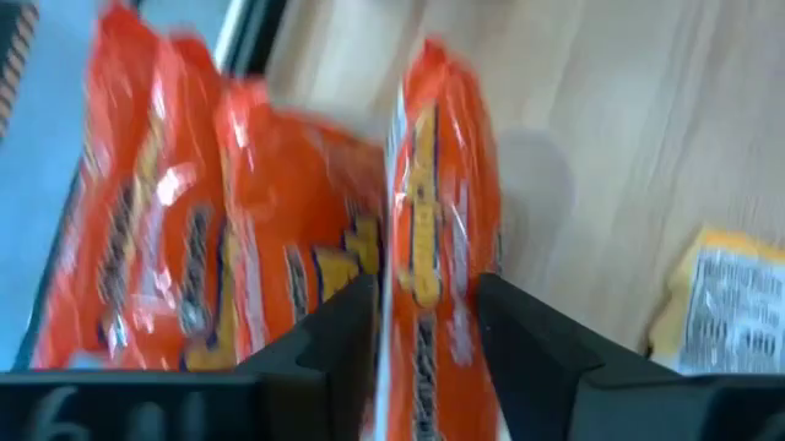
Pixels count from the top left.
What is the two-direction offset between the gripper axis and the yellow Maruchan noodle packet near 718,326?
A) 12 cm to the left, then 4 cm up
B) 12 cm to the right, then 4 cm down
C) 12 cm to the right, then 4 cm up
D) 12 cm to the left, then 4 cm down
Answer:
B
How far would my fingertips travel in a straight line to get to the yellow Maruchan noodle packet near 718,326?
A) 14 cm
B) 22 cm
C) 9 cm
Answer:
A
